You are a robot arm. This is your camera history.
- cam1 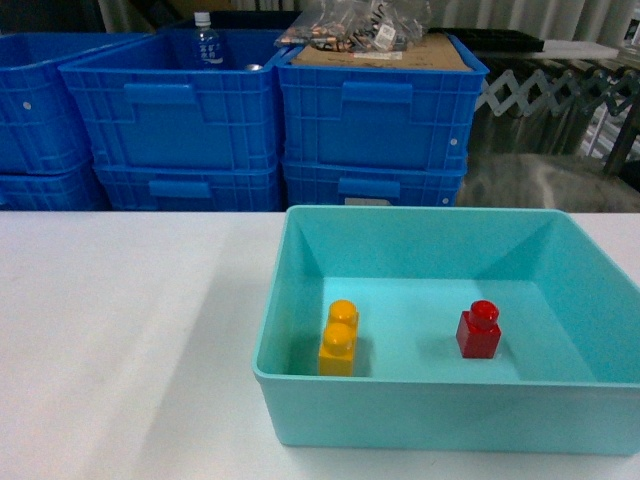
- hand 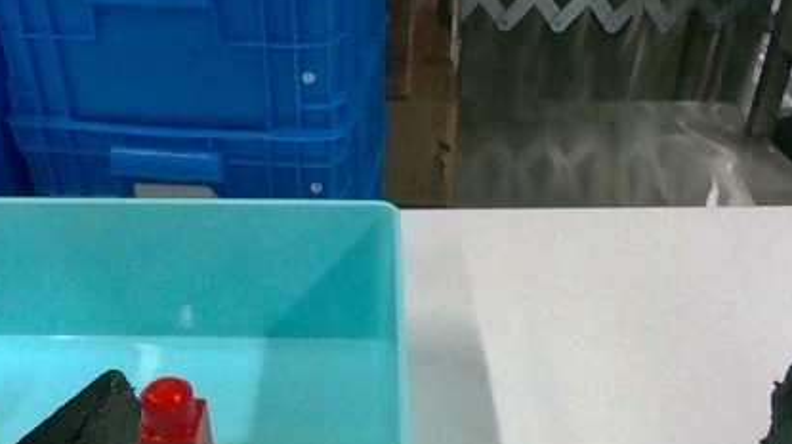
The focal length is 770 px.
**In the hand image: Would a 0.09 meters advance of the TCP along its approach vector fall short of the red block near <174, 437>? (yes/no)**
yes

